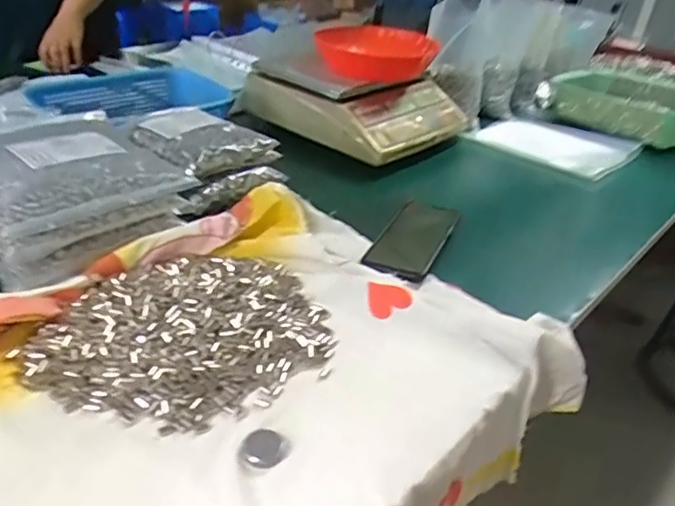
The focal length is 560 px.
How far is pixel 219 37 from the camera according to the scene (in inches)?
48.91

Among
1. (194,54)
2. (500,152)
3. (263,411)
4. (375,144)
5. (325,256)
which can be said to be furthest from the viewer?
(194,54)

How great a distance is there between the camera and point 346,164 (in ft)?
2.90

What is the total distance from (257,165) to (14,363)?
1.153ft

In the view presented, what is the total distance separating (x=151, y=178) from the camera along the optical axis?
1.900 ft

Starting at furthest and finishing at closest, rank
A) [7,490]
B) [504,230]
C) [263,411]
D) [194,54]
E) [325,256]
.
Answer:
[194,54]
[504,230]
[325,256]
[263,411]
[7,490]

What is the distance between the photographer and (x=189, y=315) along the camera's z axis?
0.51 m

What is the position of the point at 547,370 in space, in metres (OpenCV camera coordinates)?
(0.203, 0.113, 0.541)

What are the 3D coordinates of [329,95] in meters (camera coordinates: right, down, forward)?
(-0.012, -0.241, 0.859)

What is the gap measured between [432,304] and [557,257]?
79.5 centimetres

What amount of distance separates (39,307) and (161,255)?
13.5 centimetres

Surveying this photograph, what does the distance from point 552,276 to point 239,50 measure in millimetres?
868

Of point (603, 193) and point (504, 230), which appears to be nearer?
point (603, 193)

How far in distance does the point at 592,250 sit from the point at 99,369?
1072 millimetres

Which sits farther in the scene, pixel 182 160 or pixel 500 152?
pixel 500 152

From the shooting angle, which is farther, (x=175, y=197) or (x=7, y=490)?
(x=175, y=197)

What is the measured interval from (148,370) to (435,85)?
71.9cm

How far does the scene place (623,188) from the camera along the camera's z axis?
101.9cm

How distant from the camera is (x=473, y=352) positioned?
0.51 meters

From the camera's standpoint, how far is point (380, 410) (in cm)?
45.9

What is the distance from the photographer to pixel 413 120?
92.3 cm

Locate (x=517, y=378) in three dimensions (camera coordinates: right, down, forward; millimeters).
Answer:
(161, 112, 500)

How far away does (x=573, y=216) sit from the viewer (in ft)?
3.55
